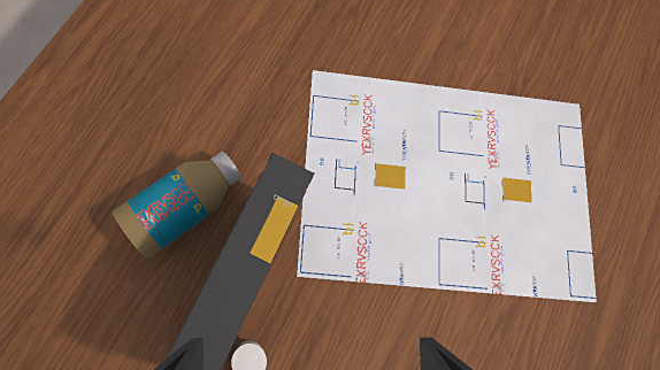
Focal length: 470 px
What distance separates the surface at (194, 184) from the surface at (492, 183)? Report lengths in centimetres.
29.9 centimeters.
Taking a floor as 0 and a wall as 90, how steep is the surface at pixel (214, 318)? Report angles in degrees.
0 degrees.
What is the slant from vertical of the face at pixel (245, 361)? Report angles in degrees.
90 degrees.
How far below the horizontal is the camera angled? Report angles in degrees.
73 degrees.
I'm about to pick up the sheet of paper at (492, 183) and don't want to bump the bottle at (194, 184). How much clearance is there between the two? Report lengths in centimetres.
6.4 centimeters.
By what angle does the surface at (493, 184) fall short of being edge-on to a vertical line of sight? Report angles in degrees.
90 degrees.
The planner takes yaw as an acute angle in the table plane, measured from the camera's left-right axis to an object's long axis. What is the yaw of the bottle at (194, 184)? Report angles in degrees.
39 degrees.
